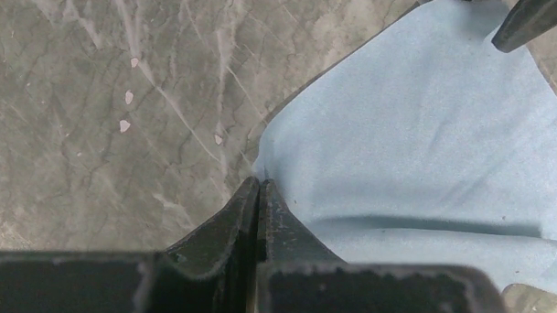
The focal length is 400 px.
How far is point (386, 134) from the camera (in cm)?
15.8
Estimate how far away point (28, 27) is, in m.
0.145
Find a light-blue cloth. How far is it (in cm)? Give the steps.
Position in the image: (433, 165)
Endpoints: (353, 53), (517, 282)
Size in pixels = sqrt((517 - 353)**2 + (282 - 53)**2) = 282 px
Actual size ~ 11.6 cm
Depth = focal length * actual size / size in pixels = 400 * 11.6 / 282 = 16.5 cm
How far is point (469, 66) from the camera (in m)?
0.162
